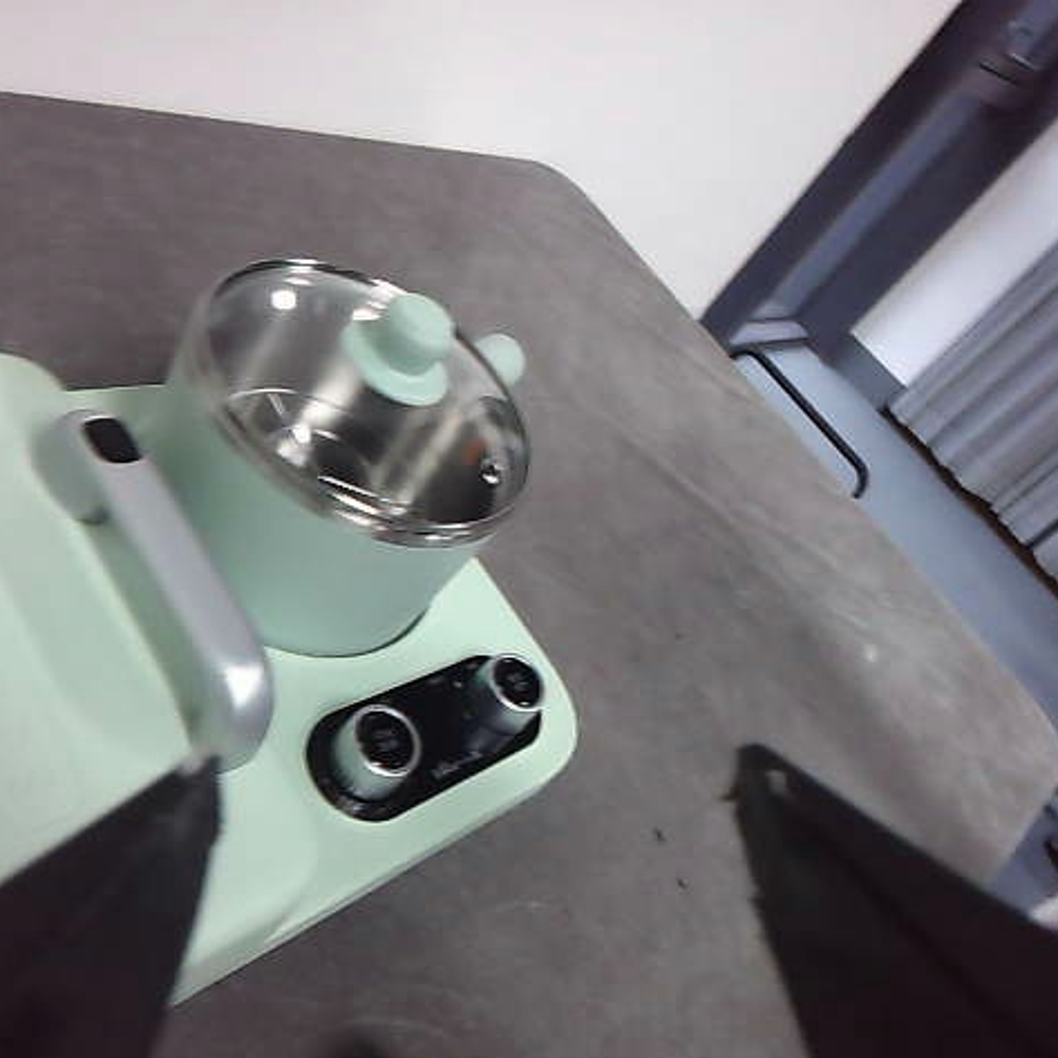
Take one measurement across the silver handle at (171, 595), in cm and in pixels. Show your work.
Real span ≈ 13.5 cm
Opposite edges: (68, 415), (257, 745)
Span in pixels = √((257 − 68)² + (745 − 415)²) = 380 px
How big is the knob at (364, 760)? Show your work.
Real span ≈ 3.7 cm
Opposite edges: (340, 785), (406, 719)
Span in pixels = √((406 − 340)² + (785 − 719)²) = 93 px
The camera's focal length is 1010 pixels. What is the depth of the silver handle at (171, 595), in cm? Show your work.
Depth = focal length × real span ÷ span in pixels = 1010 × 13.5 ÷ 380 = 35.9 cm
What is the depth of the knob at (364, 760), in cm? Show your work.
Depth = focal length × real span ÷ span in pixels = 1010 × 3.7 ÷ 93 = 40.2 cm
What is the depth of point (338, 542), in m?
0.384
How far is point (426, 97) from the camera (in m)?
0.933
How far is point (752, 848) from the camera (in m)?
0.113
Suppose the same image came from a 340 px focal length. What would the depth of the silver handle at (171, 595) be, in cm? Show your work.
Depth = focal length × real span ÷ span in pixels = 340 × 13.5 ÷ 380 = 12.1 cm
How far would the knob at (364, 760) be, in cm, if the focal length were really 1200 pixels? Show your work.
Depth = focal length × real span ÷ span in pixels = 1200 × 3.7 ÷ 93 = 47.7 cm
